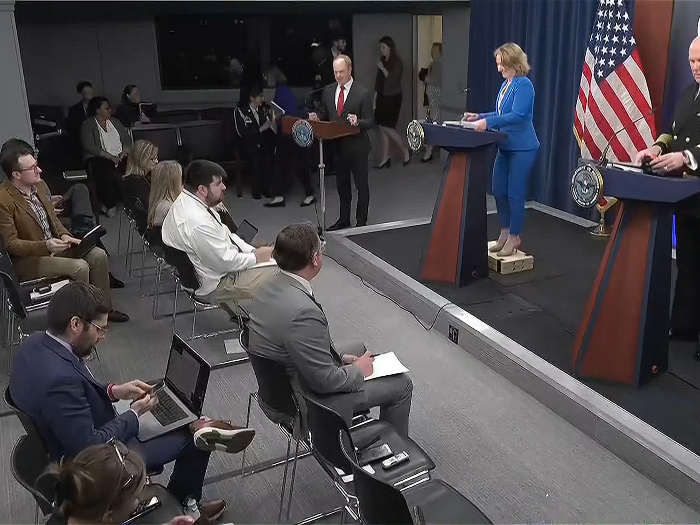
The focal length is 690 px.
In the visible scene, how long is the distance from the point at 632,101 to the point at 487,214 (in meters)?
1.69

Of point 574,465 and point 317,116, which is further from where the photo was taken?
point 317,116

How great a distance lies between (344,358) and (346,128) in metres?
3.53

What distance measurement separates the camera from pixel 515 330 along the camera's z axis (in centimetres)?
442

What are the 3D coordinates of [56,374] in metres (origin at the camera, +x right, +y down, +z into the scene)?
(-0.98, 0.37, 2.39)

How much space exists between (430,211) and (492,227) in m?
1.33

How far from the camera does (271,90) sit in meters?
10.4

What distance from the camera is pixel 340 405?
285cm

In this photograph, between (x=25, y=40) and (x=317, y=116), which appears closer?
(x=317, y=116)

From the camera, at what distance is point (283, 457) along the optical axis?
3.47 metres

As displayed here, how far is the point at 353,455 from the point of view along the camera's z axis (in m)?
2.31

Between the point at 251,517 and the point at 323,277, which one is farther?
the point at 323,277

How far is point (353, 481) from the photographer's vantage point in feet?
7.63

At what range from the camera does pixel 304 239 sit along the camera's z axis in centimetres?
282

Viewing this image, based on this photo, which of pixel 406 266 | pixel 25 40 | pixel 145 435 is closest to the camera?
pixel 145 435

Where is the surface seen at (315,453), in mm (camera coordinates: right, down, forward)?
(-134, 744, 2716)

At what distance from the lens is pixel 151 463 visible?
2684 millimetres

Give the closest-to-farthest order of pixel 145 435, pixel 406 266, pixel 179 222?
pixel 145 435 → pixel 179 222 → pixel 406 266

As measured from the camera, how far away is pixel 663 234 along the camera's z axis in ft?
11.5

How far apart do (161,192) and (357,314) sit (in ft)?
5.28

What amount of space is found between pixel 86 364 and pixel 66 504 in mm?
2864

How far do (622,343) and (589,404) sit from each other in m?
0.40

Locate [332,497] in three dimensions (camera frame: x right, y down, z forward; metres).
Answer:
(-0.08, 1.07, 3.19)
